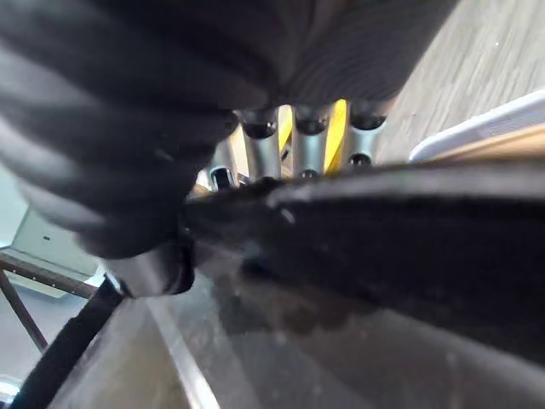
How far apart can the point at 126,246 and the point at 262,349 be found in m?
0.057

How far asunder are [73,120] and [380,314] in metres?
0.089

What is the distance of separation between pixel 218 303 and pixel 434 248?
0.266ft

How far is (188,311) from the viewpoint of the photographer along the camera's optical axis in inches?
4.67

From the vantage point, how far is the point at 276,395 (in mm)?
82

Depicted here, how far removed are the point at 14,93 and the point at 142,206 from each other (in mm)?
35

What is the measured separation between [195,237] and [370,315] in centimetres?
7.2

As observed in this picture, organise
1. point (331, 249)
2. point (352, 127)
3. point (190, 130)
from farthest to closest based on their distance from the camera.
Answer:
point (352, 127)
point (331, 249)
point (190, 130)

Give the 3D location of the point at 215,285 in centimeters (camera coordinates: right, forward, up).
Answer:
(-1.9, 11.7, -2.9)

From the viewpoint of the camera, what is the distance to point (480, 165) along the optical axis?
69mm

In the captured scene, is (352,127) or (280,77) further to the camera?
(352,127)

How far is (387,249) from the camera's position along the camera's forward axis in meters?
0.078

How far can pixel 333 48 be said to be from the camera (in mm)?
71

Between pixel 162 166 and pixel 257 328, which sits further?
pixel 257 328

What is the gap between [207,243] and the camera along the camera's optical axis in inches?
4.56

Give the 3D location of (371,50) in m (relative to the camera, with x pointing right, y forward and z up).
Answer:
(0.031, 0.074, 0.046)

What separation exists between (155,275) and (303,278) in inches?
2.23

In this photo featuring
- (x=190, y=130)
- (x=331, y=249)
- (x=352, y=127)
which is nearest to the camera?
(x=190, y=130)

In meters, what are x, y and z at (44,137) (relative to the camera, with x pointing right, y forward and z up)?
(-0.043, 0.053, 0.016)

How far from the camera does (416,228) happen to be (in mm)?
75

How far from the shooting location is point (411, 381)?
67mm

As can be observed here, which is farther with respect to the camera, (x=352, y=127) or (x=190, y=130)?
(x=352, y=127)

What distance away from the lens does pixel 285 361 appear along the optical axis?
87 mm
